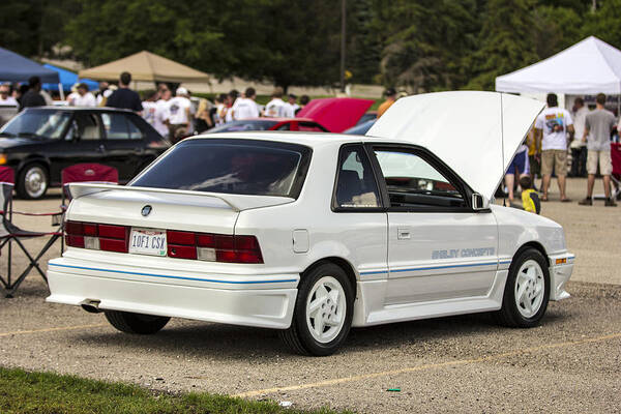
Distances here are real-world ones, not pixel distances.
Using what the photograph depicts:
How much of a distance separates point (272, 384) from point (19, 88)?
70.3ft

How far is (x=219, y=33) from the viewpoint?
2864 inches

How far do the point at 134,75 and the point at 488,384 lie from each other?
28.9m

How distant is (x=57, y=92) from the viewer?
4884cm

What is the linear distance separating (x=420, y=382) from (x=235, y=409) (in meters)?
1.40

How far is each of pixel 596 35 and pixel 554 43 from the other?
22.3 ft

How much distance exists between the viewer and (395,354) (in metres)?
7.46

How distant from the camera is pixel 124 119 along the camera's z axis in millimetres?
20500

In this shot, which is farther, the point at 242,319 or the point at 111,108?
the point at 111,108

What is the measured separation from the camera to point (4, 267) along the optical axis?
37.1ft

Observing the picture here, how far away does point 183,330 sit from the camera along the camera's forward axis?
8.27 meters

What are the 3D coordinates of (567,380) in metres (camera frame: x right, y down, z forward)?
(1.51, 1.01, 6.64)

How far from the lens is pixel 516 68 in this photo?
7162 centimetres

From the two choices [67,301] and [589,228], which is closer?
[67,301]

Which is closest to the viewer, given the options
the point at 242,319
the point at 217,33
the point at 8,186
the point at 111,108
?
the point at 242,319

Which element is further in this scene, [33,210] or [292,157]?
[33,210]

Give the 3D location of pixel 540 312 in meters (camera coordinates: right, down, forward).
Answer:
(1.81, 0.83, 8.93)

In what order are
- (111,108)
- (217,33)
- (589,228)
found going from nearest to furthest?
(589,228)
(111,108)
(217,33)

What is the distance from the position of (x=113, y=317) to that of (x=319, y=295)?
1.57 meters

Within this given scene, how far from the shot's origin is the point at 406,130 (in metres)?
9.90

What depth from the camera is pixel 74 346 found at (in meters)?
7.38

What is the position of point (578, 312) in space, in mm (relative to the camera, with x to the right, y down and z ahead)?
(2261, 888, 9594)

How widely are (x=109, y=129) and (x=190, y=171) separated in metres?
13.1
